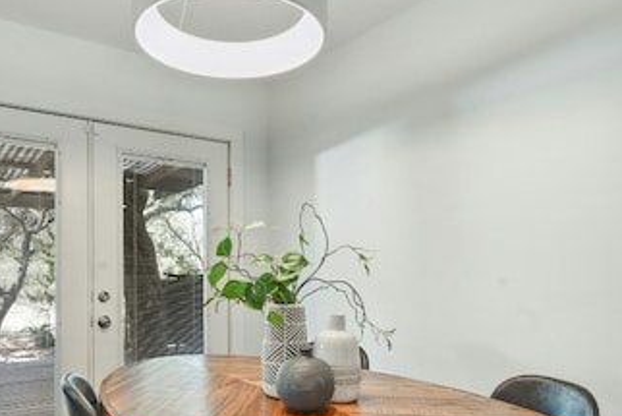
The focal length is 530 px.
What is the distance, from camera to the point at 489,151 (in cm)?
244

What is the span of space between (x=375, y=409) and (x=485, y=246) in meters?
1.16

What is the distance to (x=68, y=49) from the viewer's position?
2925mm

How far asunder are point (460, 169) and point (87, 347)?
2.16 meters

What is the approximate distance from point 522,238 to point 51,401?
248 cm

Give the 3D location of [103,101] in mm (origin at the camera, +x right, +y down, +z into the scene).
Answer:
(-1194, -595, 2990)

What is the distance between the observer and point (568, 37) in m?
2.23

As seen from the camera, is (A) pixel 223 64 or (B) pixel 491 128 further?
(B) pixel 491 128

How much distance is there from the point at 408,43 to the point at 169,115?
1.44m

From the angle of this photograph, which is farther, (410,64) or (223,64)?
(410,64)

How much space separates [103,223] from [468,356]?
2045 millimetres

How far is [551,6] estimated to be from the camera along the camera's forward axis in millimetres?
2299

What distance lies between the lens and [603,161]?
208 centimetres

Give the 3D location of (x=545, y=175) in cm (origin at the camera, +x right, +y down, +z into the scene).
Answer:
(92, -11, 224)

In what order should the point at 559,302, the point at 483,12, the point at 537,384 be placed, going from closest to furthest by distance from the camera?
the point at 537,384, the point at 559,302, the point at 483,12

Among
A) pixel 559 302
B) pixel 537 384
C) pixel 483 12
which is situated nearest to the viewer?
pixel 537 384

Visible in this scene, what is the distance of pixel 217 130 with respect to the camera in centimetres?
344

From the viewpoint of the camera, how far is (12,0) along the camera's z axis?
256 centimetres

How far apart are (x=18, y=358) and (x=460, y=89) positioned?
2.57 metres

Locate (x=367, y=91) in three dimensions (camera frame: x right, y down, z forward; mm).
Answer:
(300, -625, 3077)

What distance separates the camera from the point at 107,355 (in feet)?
9.31

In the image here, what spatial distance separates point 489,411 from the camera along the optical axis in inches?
59.1
